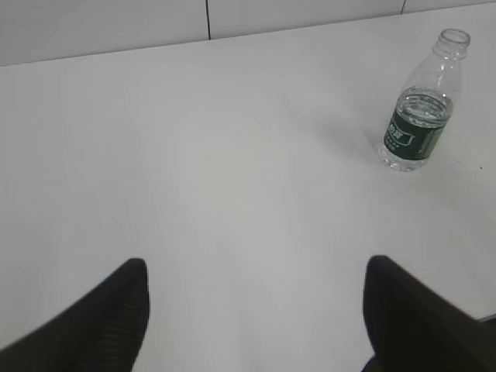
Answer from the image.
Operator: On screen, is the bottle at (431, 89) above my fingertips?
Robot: yes
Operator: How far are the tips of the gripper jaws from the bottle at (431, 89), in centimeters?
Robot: 37.8
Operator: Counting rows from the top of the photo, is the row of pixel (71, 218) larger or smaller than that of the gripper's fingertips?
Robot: smaller
